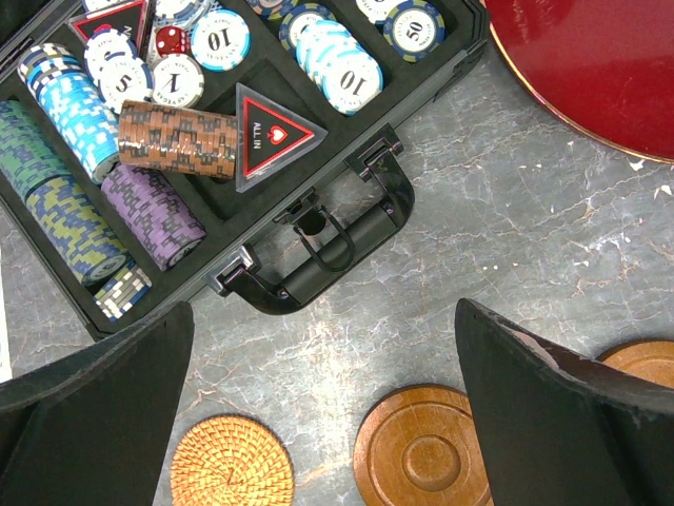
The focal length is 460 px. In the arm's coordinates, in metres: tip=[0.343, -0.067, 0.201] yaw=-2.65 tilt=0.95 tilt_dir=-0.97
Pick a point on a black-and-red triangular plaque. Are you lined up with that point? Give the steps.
Black-and-red triangular plaque: at (278, 136)
Where the gripper would land, going straight down: (364, 295)
Offset right in the picture ≈ -0.050 m
Offset up in the picture ≈ 0.104 m
Picture right, in the arm's axes = (cos(yaw), sin(yaw)) = (cos(-2.65), sin(-2.65)) = (-0.882, -0.472)
Picture up, in the arm's axes = (-sin(yaw), cos(yaw)) = (0.472, -0.882)
Move = offset right × picture right + offset up × picture up = -0.050 × (-0.882, -0.472) + 0.104 × (0.472, -0.882) = (0.093, -0.068) m
Target = tip + move = (0.343, -0.067) + (0.093, -0.068) = (0.436, -0.135) m
Distance to move = √(0.093² + (-0.068)²) = 0.115 m
Lined up (within 0.02 m)? 0.115 ≥ 0.02, so no
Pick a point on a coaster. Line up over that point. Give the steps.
Coaster: at (232, 466)
Where the gripper would land, going straight down: (364, 295)
Offset right in the picture ≈ -0.101 m
Offset up in the picture ≈ -0.129 m
Picture right, in the arm's axes = (cos(yaw), sin(yaw)) = (cos(-2.65), sin(-2.65)) = (-0.882, -0.472)
Picture up, in the arm's axes = (-sin(yaw), cos(yaw)) = (0.472, -0.882)
Move = offset right × picture right + offset up × picture up = -0.101 × (-0.882, -0.472) + (-0.129) × (0.472, -0.882) = (0.028, 0.161) m
Target = tip + move = (0.343, -0.067) + (0.028, 0.161) = (0.371, 0.094) m
Distance to move = √(0.028² + 0.161²) = 0.163 m
Already lined up (within 0.02 m)? 0.163 ≥ 0.02, so no
